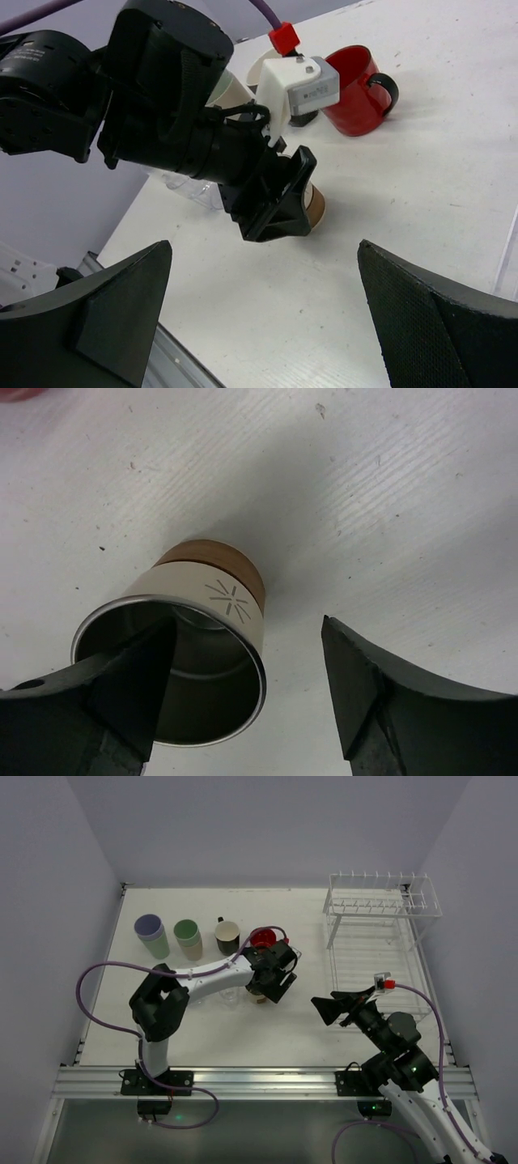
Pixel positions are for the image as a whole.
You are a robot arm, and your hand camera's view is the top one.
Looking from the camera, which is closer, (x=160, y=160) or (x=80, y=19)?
(x=160, y=160)

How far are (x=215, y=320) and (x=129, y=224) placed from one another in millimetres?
415

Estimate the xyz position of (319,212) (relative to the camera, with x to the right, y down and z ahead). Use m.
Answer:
(0.068, 0.017, 0.399)

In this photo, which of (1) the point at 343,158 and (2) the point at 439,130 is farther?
(1) the point at 343,158

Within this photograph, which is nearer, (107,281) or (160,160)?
(107,281)

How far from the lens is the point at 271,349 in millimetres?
355

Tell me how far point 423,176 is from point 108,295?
34.4 cm

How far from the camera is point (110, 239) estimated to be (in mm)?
762

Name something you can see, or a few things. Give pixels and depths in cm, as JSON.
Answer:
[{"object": "red mug", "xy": [356, 81], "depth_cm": 37.0}, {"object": "beige cup", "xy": [315, 207], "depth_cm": 39.0}]

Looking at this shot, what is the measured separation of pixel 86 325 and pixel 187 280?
0.448 metres

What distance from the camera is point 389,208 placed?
35.6cm

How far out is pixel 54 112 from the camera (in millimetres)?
182

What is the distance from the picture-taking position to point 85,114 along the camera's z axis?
0.195 meters

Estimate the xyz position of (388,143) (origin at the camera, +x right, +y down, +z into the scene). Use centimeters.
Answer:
(15.6, -7.1, 40.3)

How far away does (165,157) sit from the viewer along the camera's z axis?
0.241 metres

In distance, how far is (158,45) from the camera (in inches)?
7.07

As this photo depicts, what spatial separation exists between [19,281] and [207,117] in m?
0.386

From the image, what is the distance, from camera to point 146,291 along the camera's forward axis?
0.115 m
